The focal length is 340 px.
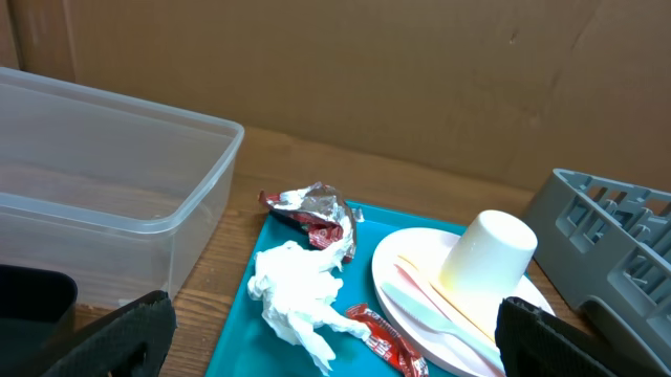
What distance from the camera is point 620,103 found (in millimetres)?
571

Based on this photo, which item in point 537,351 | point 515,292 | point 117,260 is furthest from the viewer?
point 515,292

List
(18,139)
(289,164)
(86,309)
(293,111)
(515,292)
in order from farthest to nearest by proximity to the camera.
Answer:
(293,111) → (289,164) → (18,139) → (515,292) → (86,309)

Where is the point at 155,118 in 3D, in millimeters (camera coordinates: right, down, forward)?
(-190, -74, 357)

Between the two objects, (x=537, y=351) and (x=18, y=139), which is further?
(x=18, y=139)

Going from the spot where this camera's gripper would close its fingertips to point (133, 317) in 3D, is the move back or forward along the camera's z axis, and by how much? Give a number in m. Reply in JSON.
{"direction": "back", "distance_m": 0.018}

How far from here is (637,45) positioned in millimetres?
526

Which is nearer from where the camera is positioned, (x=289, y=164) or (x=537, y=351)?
(x=537, y=351)

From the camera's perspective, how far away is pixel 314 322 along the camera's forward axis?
0.254 meters

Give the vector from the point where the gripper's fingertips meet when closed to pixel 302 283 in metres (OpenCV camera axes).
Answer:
(-0.026, 0.040, 0.174)

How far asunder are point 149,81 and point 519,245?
0.607 meters

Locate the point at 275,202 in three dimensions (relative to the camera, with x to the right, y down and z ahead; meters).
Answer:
(-0.066, 0.014, 0.367)

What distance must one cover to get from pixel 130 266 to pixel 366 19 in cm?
46.8

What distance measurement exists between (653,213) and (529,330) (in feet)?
1.969

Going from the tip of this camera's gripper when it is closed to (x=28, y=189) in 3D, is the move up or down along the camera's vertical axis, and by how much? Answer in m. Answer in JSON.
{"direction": "up", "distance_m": 0.034}

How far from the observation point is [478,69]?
55.2cm

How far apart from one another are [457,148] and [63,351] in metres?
0.632

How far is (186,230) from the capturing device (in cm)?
24.4

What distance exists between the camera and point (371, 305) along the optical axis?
313 mm

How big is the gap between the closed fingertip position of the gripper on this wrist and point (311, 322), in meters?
0.171

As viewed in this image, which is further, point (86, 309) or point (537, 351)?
point (86, 309)

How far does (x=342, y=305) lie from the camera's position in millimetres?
307

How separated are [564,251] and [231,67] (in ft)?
1.816

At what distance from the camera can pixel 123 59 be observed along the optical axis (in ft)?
1.848

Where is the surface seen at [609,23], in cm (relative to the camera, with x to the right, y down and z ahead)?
(41.5, -25.2, 51.2)

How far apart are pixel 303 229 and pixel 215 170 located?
130 mm

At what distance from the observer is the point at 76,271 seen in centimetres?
22.9
